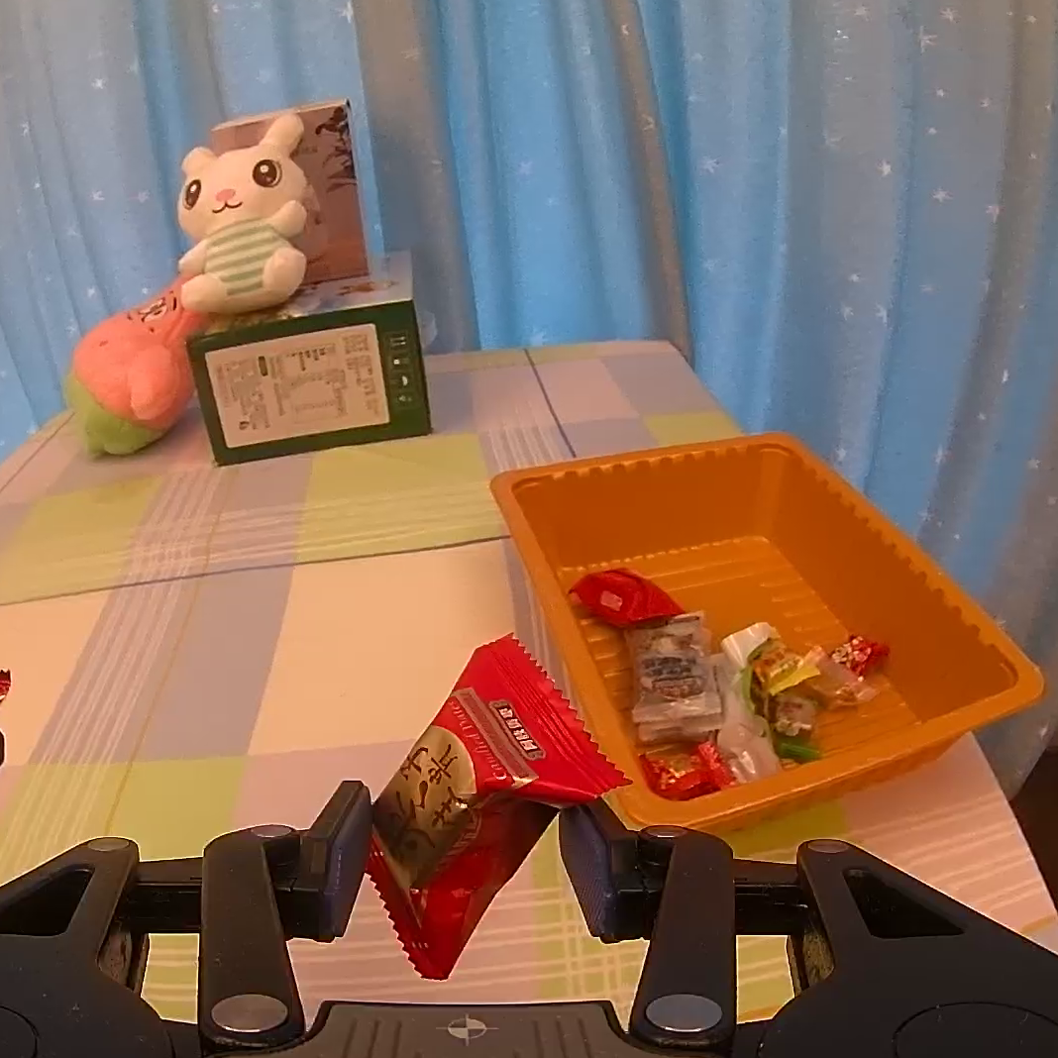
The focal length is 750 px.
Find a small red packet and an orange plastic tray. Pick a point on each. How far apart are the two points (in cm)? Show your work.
Small red packet: at (503, 752), depth ≈ 13.1 cm
Orange plastic tray: at (745, 529), depth ≈ 48.6 cm
Gap across the image ≈ 20.6 cm
Depth gap = 48.6 − 13.1 = 35.5 cm
Total distance = √(gap across the image² + depth gap²) = √(20.6² + 35.5²) = 41.0 cm
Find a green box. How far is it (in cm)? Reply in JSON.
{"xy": [316, 372], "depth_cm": 61.2}
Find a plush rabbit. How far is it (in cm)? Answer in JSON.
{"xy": [239, 207], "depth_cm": 55.5}
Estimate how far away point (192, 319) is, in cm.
69.2
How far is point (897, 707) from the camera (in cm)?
35.3
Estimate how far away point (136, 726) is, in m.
0.408
